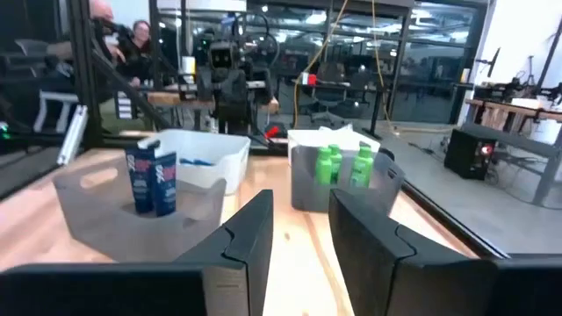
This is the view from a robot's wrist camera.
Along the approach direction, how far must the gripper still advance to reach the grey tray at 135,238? 158 mm
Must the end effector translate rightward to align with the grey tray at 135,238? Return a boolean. false
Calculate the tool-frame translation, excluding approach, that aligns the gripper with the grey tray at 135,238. 165 mm to the left; 134 mm down
